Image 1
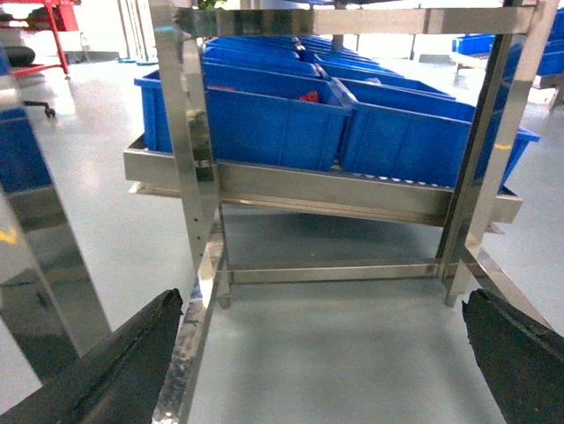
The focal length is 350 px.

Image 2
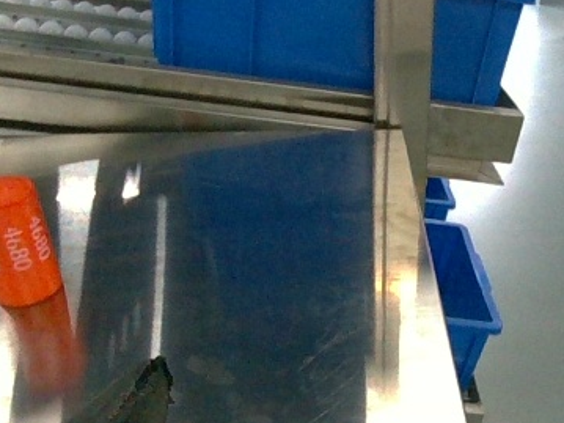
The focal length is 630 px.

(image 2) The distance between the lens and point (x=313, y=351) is 16 inches.
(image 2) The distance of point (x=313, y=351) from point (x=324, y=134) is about 15 inches.
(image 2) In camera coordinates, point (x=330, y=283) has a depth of 19 inches.
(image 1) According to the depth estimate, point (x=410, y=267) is 37 inches from the camera.
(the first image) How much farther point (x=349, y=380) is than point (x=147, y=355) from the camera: 25 inches.
